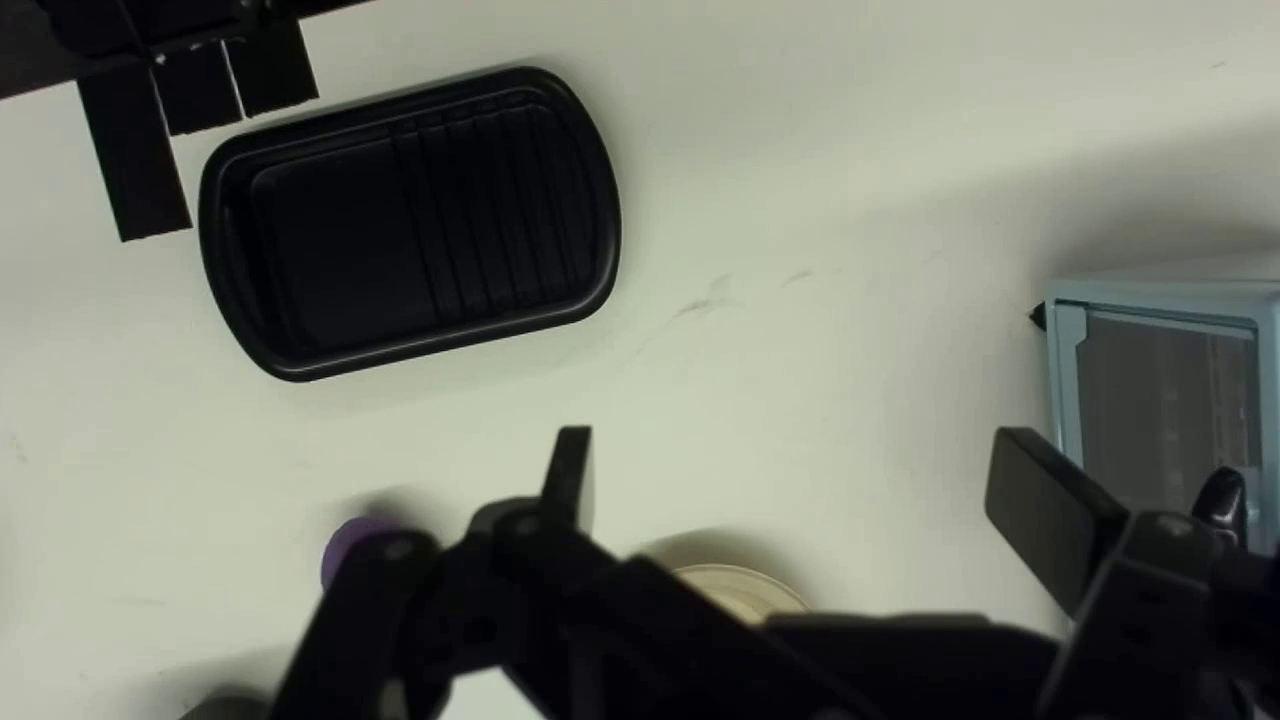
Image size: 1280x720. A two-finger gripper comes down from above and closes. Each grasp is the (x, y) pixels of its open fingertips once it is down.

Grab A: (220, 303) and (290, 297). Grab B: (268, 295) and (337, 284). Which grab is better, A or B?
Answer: A

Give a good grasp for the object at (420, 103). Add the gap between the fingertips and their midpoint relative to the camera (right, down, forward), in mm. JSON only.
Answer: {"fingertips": [[382, 86], [399, 150]], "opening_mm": 40, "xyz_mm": [-159, -154, 460]}

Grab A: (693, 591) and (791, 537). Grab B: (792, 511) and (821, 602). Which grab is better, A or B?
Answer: A

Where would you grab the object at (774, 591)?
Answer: [[677, 568], [814, 570]]

